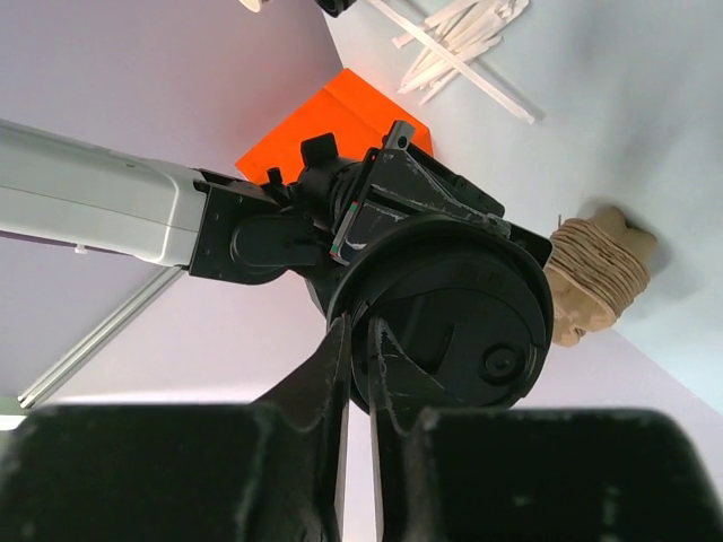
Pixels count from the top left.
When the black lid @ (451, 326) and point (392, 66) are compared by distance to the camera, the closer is the black lid @ (451, 326).
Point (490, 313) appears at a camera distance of 16 cm.
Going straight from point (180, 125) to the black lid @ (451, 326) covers 71 cm.
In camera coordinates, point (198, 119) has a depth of 74 cm.
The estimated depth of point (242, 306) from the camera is 88 cm.
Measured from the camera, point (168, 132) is 72 cm away.
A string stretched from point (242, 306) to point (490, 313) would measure 78 cm.
